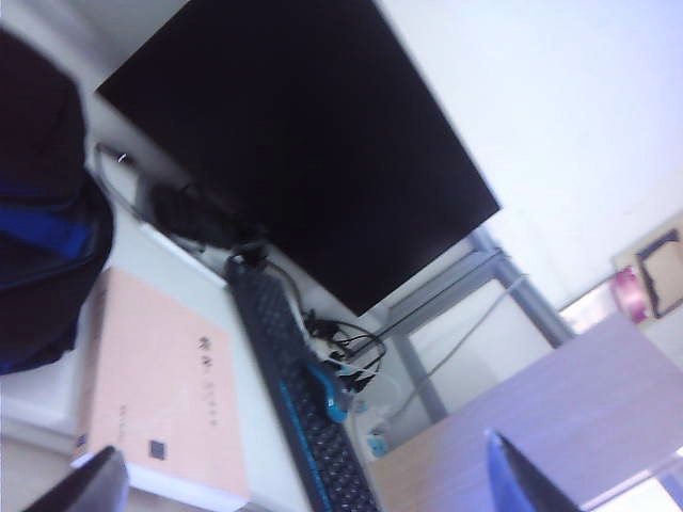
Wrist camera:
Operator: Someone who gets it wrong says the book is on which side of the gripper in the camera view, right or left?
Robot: Right.
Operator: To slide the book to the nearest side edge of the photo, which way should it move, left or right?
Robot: Left.
